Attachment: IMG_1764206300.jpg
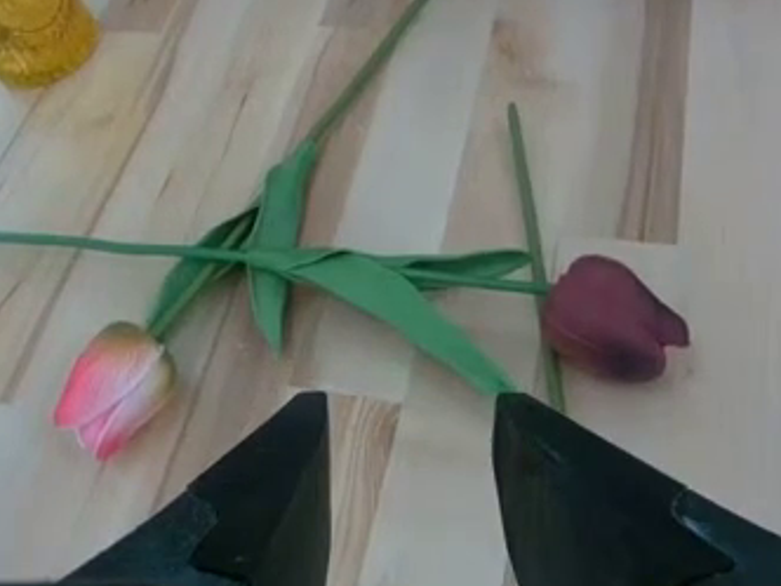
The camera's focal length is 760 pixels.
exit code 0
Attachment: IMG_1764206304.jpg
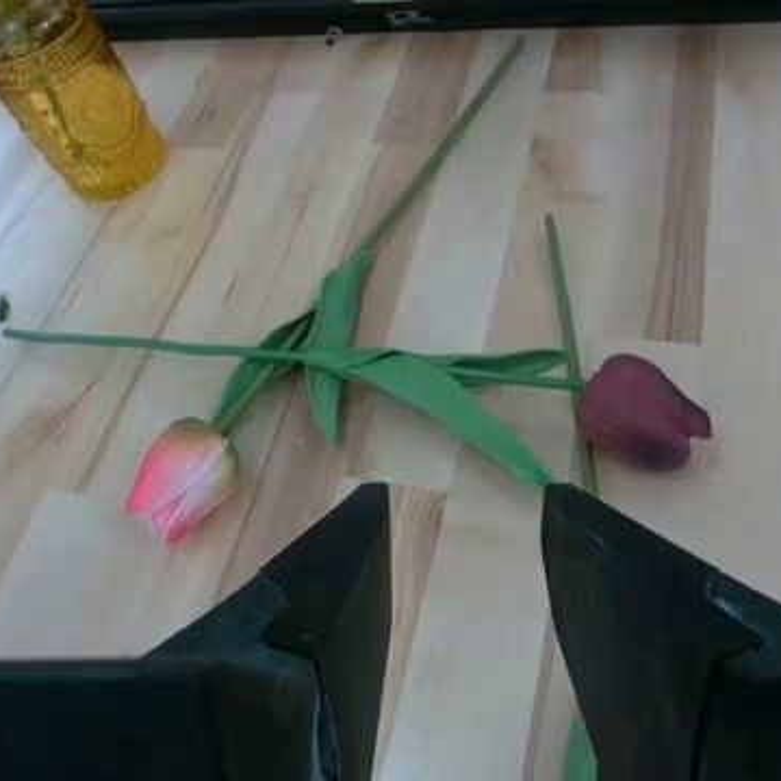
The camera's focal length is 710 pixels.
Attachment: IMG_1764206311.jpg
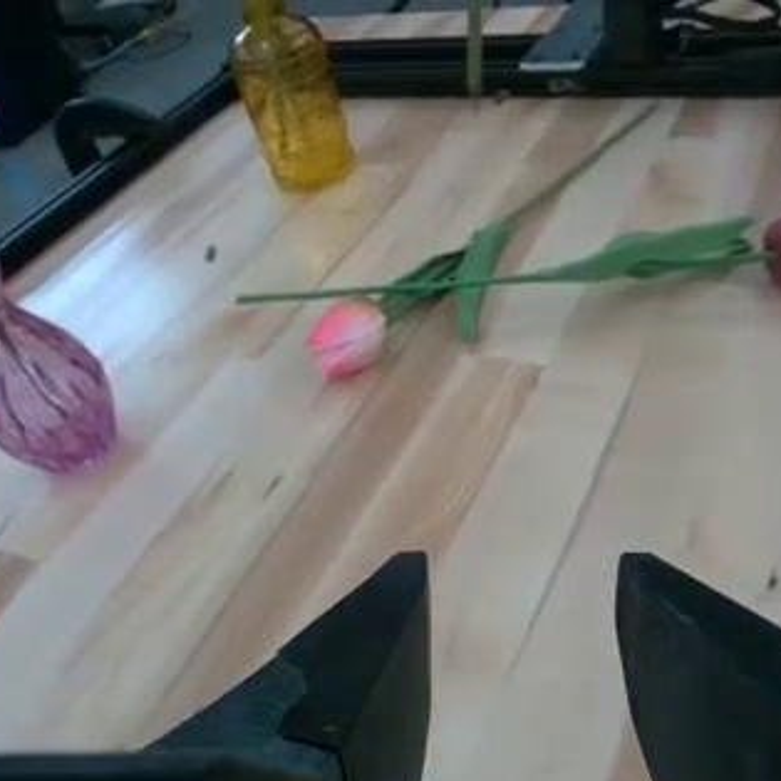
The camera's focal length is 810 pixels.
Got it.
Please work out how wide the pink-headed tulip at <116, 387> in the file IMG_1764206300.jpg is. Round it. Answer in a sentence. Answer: The estimated width of the pink-headed tulip at <116, 387> in the file IMG_1764206300.jpg is 0.04 m.
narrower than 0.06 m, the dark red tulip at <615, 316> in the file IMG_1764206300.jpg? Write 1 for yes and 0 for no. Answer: 1
